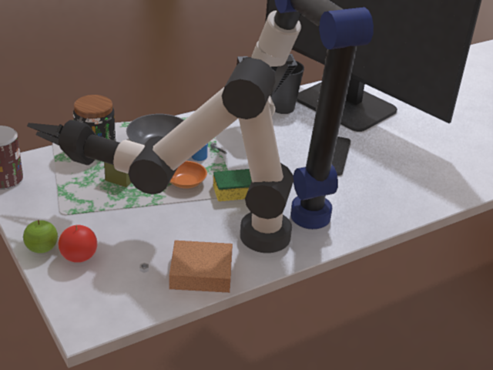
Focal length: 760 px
> Out of the monitor at x=399, y=58 and the box at x=201, y=266, which one is the farther away?
My answer is the monitor.
> Find the distance between the bowl at x=189, y=175 and the camera. [centimeters]
About 161 cm.
> How far into the scene is point x=279, y=321, counting from the camera, in centimeters?
Maybe 241 cm.
> Which would the camera see as farther away: point x=474, y=221 or the sponge at x=231, y=184?
I'd go with point x=474, y=221.
> Please tell me the depth of point x=371, y=50 as seen from the camera. [centimeters]
Roughly 177 cm from the viewpoint.
